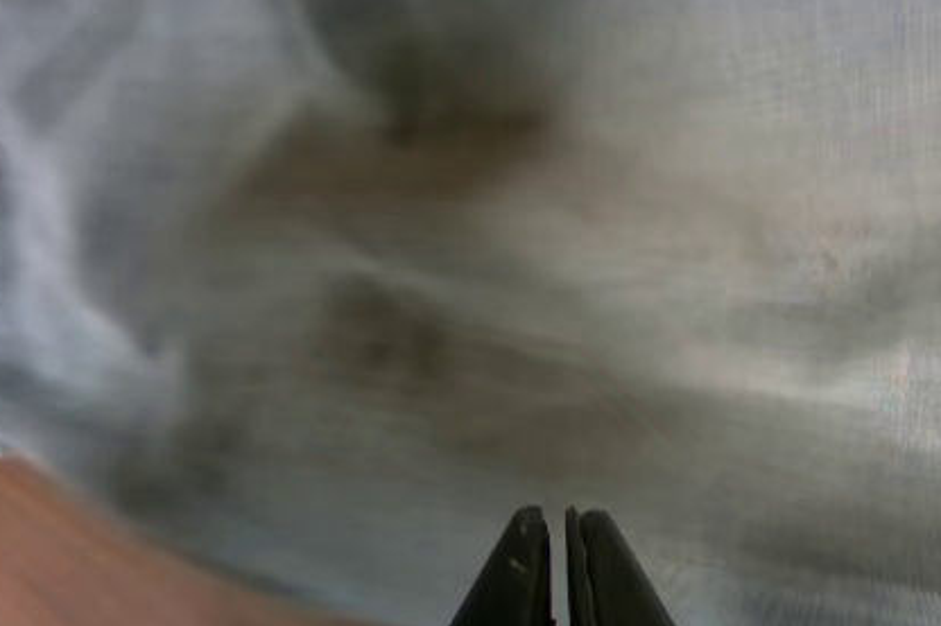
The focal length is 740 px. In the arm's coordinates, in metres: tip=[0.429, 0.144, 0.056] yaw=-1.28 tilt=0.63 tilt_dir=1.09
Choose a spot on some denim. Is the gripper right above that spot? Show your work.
Denim: at (704, 200)
Spot straight below the gripper: (713, 444)
Gap right in the image ≈ -0.002 m
Gap up in the image ≈ 0.050 m
Image right, in the arm's axes = (cos(yaw), sin(yaw)) = (cos(-1.28), sin(-1.28)) = (0.287, -0.958)
Image up, in the arm's axes = (-sin(yaw), cos(yaw)) = (0.958, 0.287)
Move = gap right · image right + gap up · image up = -0.002 · (0.287, -0.958) + 0.050 · (0.958, 0.287) = (0.047, 0.016) m
Target = tip + move = (0.429, 0.144) + (0.047, 0.016) = (0.476, 0.160) m
Length of the move = √(0.047² + 0.016²) = 0.050 m
Lined up (within 0.02 m)? 0.050 ≥ 0.02, so no
